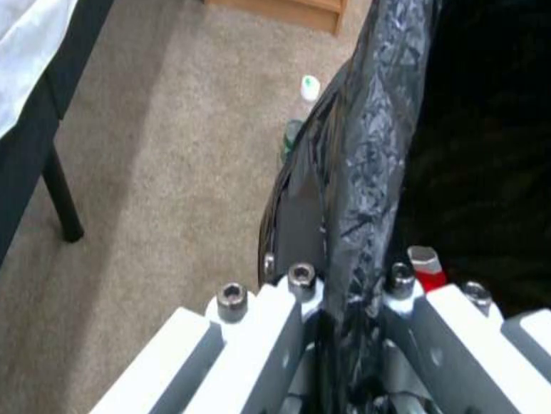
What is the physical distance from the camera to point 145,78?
30.35 inches

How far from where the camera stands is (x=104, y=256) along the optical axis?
57.2 cm

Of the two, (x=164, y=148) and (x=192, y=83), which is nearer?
(x=164, y=148)

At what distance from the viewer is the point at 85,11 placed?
464mm

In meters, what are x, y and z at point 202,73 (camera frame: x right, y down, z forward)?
(-0.169, -0.234, 0.817)

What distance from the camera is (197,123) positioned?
2.439 ft

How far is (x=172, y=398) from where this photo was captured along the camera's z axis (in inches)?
2.75

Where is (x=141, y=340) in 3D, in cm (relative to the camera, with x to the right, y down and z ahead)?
(-19.4, 14.6, 52.6)

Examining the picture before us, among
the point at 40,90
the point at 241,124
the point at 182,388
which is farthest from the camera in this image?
the point at 241,124

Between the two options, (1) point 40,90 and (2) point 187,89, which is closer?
(1) point 40,90

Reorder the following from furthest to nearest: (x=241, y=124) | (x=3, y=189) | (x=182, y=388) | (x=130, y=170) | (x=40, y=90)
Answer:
(x=241, y=124) → (x=130, y=170) → (x=40, y=90) → (x=3, y=189) → (x=182, y=388)

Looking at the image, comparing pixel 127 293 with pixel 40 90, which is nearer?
pixel 40 90

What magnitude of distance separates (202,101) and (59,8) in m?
0.512

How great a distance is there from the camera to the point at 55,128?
0.425 metres

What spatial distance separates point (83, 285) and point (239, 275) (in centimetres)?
23.6

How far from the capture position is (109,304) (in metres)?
0.541

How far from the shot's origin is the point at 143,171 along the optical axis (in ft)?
2.168

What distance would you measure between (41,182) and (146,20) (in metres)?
0.413

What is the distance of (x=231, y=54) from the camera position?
0.874 metres

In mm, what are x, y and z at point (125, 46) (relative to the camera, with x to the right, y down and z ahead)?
(-340, -274, 805)

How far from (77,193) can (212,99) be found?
1.005ft

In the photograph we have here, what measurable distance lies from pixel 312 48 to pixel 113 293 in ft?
2.270

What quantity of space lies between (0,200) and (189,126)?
1.459 ft
